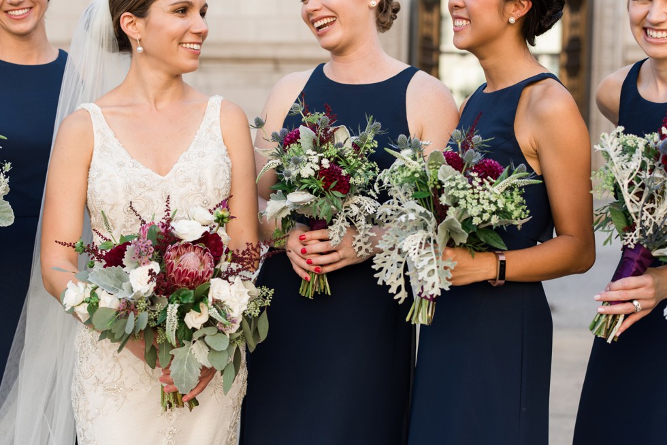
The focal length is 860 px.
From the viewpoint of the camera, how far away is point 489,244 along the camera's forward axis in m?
3.11

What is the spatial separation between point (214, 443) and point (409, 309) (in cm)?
98

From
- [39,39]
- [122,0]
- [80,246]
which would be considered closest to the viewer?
[80,246]

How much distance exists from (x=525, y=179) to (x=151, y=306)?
1325 mm

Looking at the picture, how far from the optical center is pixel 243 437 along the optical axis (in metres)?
3.76

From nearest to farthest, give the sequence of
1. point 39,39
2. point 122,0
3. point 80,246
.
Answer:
point 80,246 → point 122,0 → point 39,39

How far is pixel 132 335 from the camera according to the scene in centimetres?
299

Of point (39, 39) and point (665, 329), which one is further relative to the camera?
point (39, 39)

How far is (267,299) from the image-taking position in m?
3.25

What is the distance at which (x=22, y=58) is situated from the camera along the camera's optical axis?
4379 mm

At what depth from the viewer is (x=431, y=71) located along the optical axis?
12461mm

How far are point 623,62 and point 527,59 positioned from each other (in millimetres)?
9097

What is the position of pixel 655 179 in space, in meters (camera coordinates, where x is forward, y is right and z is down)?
(2.80, 1.05, -0.14)

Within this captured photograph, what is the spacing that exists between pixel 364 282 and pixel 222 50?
26.9 feet

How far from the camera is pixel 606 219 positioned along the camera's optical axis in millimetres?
3049

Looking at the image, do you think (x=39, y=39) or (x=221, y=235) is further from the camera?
(x=39, y=39)

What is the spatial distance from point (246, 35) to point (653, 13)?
8.53 metres

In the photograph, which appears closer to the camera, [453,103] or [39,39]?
[453,103]

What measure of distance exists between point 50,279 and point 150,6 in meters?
1.16

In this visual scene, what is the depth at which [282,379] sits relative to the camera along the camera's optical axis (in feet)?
12.0

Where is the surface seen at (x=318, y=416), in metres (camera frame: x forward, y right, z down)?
(3.53, -0.06, 0.80)

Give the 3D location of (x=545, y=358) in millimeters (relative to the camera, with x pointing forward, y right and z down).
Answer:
(3186, 786, 506)

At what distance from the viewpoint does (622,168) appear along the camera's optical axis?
2.90m
